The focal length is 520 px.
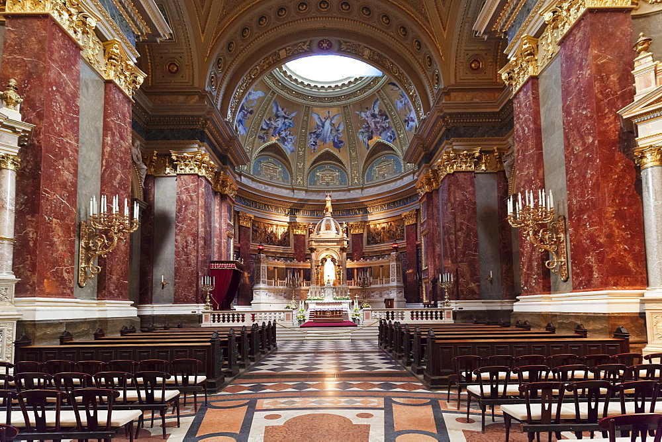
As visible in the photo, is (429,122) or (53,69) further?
(429,122)

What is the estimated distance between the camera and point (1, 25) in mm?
10102

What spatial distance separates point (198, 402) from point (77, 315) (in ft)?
12.5

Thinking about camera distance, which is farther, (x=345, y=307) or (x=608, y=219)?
(x=345, y=307)

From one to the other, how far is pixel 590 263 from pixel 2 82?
1154 cm

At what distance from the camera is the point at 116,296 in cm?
1230

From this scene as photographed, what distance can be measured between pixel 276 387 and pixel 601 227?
261 inches

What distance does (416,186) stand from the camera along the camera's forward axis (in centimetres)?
2736

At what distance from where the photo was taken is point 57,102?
10039mm

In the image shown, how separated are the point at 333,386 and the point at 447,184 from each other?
1402 centimetres

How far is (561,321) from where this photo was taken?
10.6 metres

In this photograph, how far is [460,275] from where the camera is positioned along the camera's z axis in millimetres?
20531

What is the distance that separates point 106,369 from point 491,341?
622cm

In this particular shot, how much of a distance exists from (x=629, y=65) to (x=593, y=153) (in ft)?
5.99

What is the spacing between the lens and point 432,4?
21359 mm

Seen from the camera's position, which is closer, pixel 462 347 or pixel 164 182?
pixel 462 347

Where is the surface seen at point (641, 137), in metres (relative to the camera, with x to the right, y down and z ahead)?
(5.40, -1.46, 8.99)

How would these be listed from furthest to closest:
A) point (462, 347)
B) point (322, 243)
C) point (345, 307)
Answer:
point (322, 243)
point (345, 307)
point (462, 347)

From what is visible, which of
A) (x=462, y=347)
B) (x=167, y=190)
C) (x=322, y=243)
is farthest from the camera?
(x=322, y=243)

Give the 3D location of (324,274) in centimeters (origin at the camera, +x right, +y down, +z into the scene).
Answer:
(-42, 328, 3141)

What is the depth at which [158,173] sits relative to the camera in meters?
20.8

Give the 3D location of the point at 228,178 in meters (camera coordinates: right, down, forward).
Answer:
(-5.03, -2.05, 25.22)

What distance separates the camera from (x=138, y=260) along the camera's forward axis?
19938mm
